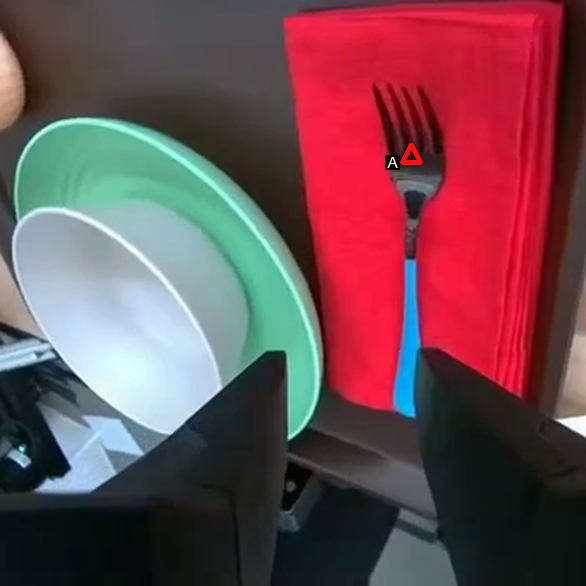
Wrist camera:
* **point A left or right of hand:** right
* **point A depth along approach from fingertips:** 15.8 centimetres
